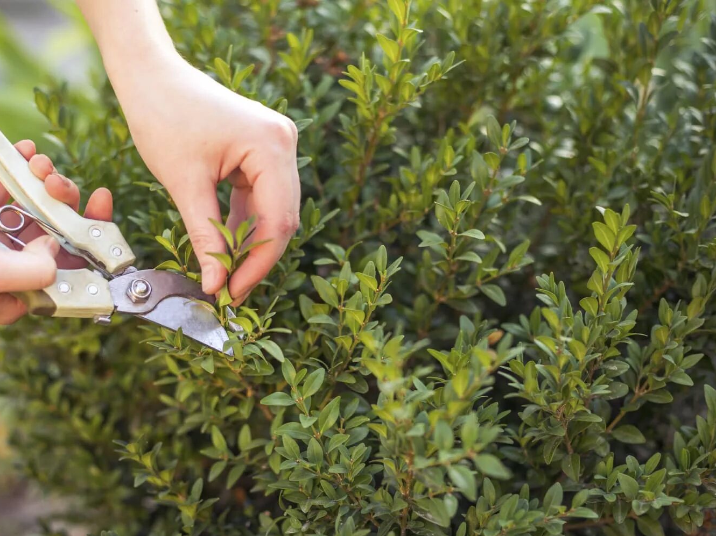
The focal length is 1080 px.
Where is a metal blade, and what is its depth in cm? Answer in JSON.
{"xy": [169, 304], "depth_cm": 55.3}
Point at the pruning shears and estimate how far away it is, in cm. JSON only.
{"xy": [74, 235], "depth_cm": 55.7}
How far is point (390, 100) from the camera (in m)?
0.588
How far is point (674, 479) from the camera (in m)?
0.529
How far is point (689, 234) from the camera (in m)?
0.583
